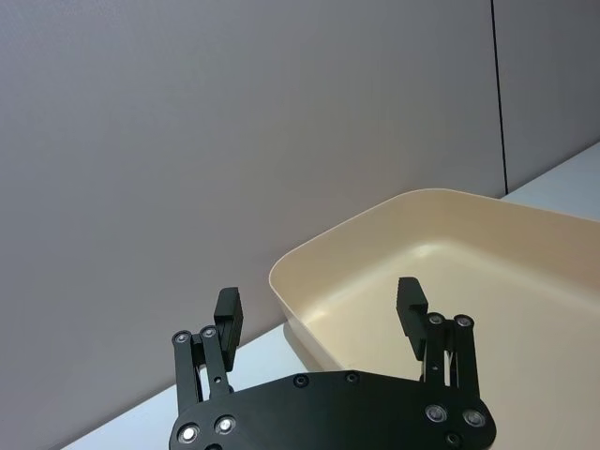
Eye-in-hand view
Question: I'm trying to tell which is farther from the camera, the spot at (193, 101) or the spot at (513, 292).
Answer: spot at (513, 292)

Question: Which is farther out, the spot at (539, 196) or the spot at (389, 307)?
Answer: spot at (539, 196)

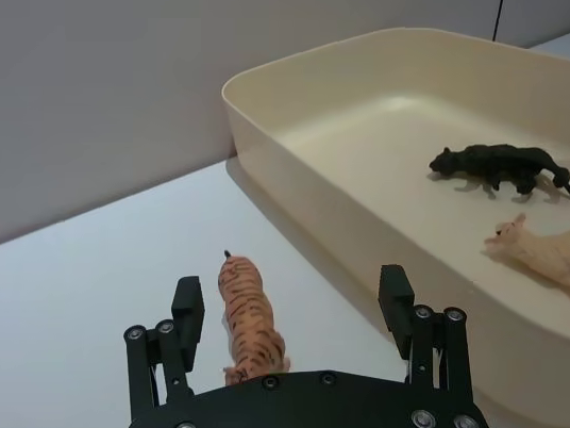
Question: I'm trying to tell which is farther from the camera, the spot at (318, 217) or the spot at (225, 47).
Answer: spot at (225, 47)

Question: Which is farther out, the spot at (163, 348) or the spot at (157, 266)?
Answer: spot at (157, 266)

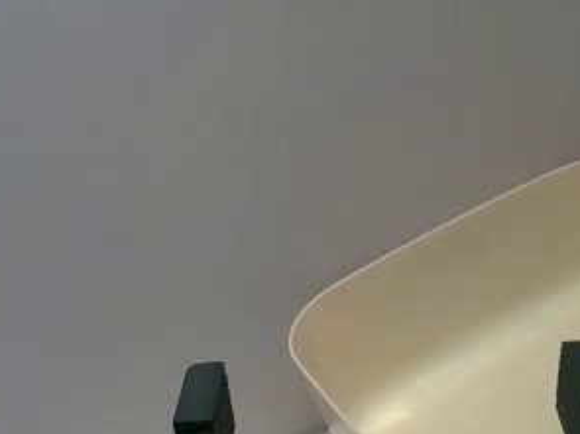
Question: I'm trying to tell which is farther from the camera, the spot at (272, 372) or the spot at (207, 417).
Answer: spot at (272, 372)

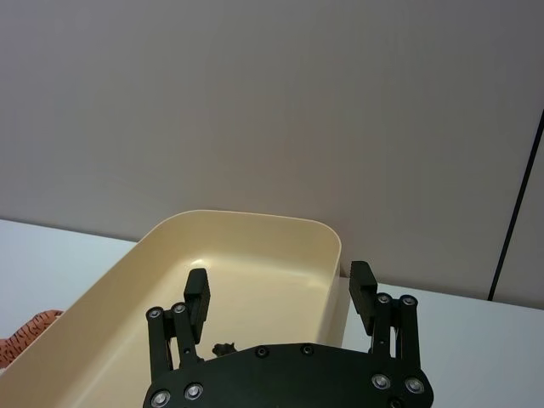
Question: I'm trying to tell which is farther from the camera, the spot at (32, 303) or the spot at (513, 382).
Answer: spot at (32, 303)

